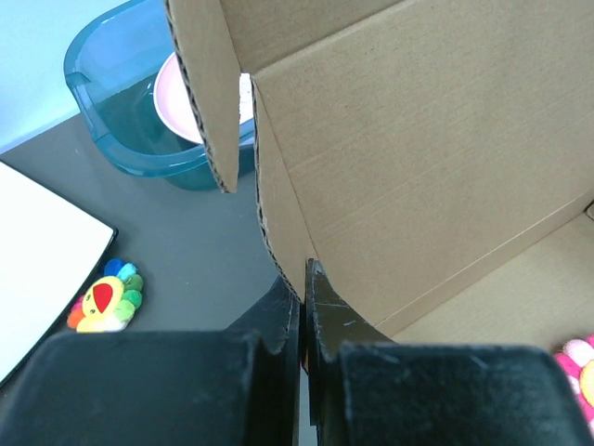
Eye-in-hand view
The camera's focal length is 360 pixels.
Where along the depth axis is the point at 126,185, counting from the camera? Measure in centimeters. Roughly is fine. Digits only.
39

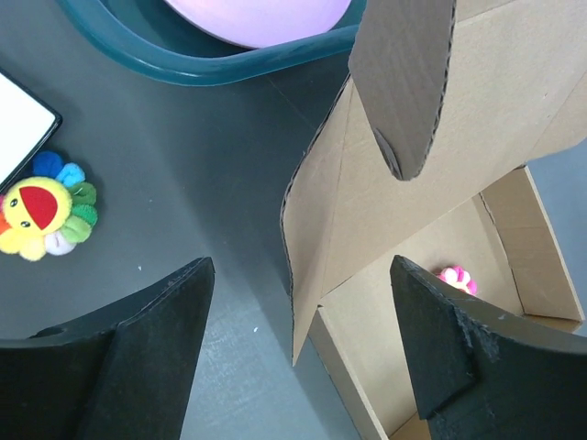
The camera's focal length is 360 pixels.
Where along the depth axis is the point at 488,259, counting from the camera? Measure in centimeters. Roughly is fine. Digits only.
41

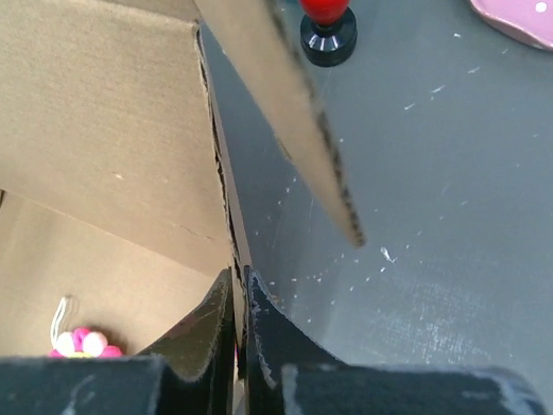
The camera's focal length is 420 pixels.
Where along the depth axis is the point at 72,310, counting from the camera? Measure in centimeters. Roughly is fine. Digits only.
32

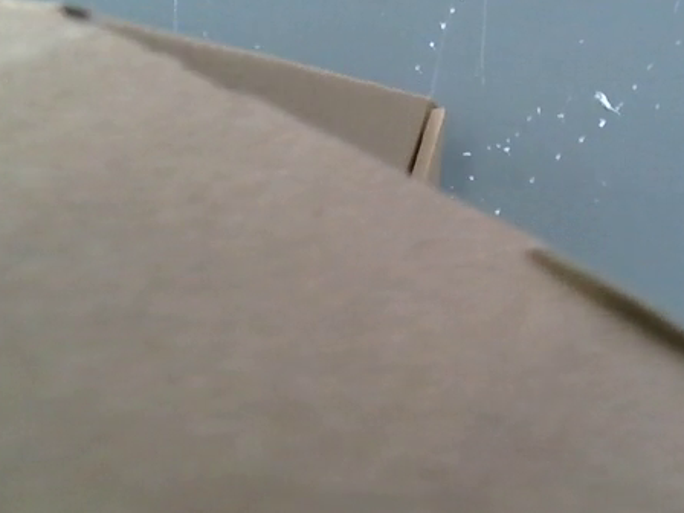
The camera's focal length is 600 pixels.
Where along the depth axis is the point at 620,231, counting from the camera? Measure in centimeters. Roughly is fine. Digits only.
24

